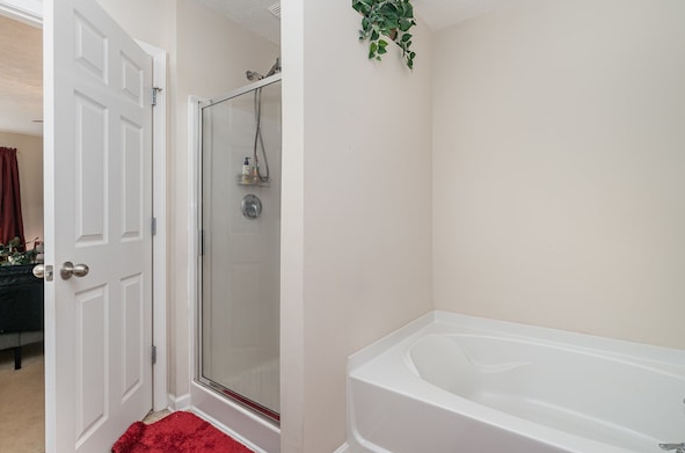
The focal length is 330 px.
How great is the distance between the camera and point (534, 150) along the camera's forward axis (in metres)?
1.96

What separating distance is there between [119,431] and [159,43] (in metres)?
2.04

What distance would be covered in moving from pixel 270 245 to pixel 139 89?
1.06 metres

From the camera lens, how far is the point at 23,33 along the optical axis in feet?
7.01

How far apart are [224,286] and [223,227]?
355 millimetres

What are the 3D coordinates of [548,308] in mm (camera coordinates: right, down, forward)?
(1181, 470, 1956)

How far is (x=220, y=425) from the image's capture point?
5.73 ft

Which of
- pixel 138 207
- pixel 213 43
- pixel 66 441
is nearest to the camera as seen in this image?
pixel 66 441

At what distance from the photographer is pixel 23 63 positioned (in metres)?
2.57

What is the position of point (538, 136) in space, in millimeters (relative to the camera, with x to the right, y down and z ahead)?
(1127, -523, 1945)

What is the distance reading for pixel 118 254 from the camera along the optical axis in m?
1.57

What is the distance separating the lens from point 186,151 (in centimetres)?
193

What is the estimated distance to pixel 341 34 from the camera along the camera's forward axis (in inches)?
56.3

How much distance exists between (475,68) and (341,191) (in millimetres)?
1373

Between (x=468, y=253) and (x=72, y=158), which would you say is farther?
(x=468, y=253)

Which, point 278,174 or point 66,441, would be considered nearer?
point 66,441

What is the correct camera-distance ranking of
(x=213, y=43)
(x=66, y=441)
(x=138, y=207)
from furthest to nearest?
1. (x=213, y=43)
2. (x=138, y=207)
3. (x=66, y=441)

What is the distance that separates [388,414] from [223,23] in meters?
2.38

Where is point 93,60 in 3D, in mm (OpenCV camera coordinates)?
(-1051, -699, 1370)

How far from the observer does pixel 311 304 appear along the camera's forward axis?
1.33 m

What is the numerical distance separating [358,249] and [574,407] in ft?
4.53

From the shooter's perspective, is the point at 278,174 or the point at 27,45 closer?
the point at 278,174

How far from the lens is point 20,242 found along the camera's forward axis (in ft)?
14.5
